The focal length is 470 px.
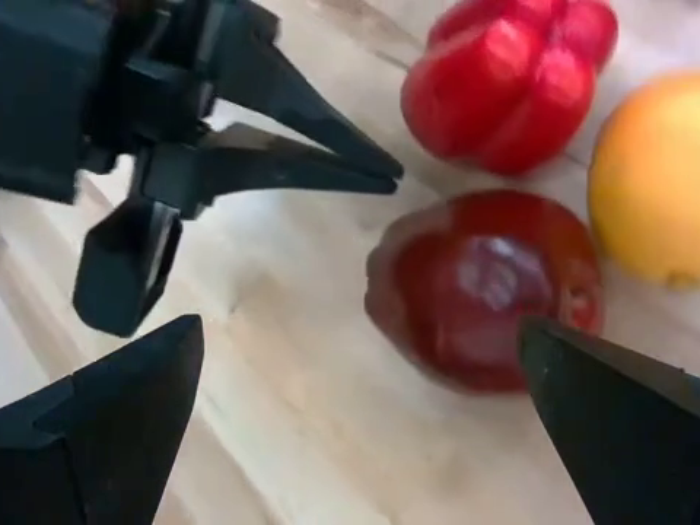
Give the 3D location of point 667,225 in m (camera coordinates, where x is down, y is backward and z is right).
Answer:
(-0.011, -0.150, 0.098)

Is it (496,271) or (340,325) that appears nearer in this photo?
(496,271)

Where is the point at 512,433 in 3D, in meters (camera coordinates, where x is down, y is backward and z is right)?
(0.072, -0.204, 0.068)

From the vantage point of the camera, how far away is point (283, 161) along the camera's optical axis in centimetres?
16.7

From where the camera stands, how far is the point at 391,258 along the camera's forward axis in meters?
0.171

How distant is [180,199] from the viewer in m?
0.159

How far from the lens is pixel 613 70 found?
20.9 centimetres

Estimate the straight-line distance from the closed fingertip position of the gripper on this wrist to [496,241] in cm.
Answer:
6.1

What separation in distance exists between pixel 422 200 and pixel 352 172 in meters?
0.071

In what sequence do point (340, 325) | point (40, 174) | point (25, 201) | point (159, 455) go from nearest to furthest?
point (159, 455)
point (40, 174)
point (340, 325)
point (25, 201)

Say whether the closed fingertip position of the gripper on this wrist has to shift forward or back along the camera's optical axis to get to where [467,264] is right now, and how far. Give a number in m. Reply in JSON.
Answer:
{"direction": "forward", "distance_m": 0.040}

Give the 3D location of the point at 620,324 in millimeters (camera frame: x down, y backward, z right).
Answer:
(25, -195, 108)

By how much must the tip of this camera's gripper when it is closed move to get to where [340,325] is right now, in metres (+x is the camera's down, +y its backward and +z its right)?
(0.014, -0.133, -0.010)

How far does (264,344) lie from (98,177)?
189 millimetres

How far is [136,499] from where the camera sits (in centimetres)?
7.5

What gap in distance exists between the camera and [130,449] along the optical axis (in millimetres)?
73

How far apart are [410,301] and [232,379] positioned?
0.144 m

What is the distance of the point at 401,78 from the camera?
0.250 meters

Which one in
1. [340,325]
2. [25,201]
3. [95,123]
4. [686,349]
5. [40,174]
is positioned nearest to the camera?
[40,174]

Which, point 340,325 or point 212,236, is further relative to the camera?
point 212,236

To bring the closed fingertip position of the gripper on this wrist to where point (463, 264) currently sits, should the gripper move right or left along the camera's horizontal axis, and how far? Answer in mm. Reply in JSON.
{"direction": "right", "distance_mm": 30}

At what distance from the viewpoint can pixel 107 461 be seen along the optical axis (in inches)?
2.61

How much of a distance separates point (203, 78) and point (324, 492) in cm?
19.4

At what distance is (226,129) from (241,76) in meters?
0.035

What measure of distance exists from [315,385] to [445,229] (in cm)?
12.2

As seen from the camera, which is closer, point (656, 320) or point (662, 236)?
point (662, 236)

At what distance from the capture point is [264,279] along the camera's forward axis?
0.266 metres
